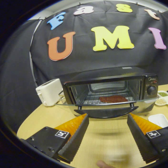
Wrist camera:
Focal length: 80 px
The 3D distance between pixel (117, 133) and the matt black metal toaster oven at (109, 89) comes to 318 millimeters.
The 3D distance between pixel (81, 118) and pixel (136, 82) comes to 239 millimeters.
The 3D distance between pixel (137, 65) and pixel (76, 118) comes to 628 millimeters.
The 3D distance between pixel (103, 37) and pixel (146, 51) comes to 397 millimeters.
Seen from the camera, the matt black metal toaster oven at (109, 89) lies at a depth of 459 millimeters.
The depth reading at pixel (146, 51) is 432 millimeters.
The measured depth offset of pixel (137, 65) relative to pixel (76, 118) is 372 millimeters.
